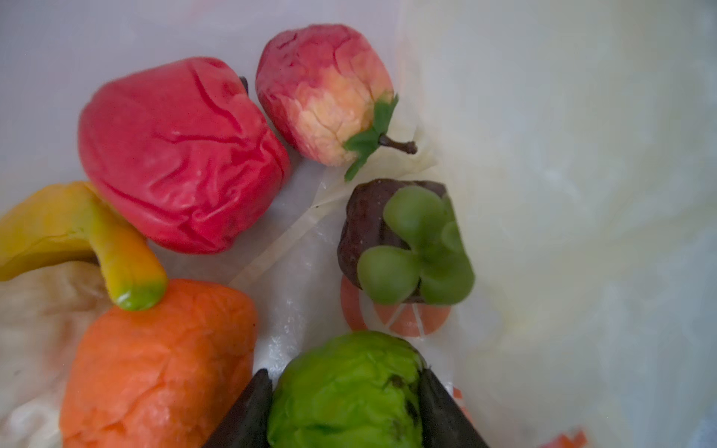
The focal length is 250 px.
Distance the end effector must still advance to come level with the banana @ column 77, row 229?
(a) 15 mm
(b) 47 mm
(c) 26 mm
c
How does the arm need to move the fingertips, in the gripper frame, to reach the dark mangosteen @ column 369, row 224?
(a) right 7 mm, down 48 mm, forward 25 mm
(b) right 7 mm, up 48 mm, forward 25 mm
b
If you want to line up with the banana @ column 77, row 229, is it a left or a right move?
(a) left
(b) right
a
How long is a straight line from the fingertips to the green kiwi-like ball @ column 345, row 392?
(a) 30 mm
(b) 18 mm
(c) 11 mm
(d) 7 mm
a
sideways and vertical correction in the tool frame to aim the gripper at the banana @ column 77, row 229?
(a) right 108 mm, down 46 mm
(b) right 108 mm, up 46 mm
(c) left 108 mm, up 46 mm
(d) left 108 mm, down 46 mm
c
